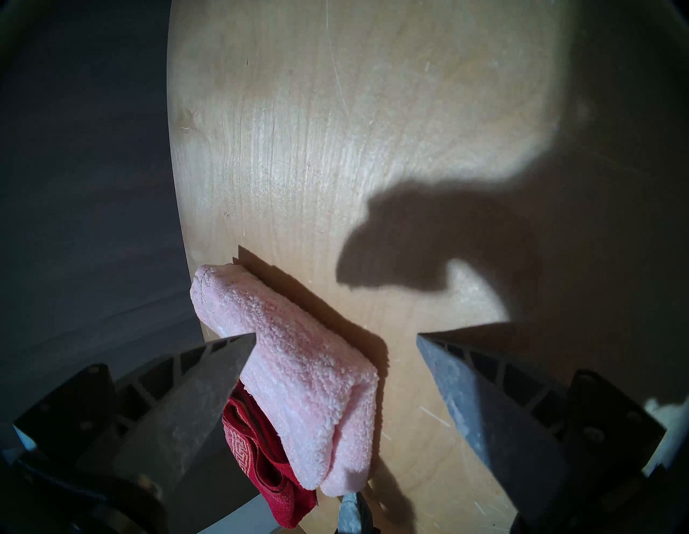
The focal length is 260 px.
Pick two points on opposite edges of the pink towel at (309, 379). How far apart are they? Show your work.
Physical span ≈ 19.1 cm
Endpoints: (239, 265), (367, 475)
Apparent span = √((367 − 239)² + (475 − 265)²) = 246 px
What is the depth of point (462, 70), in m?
0.071
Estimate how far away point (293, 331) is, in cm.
15.2
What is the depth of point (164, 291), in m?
0.985
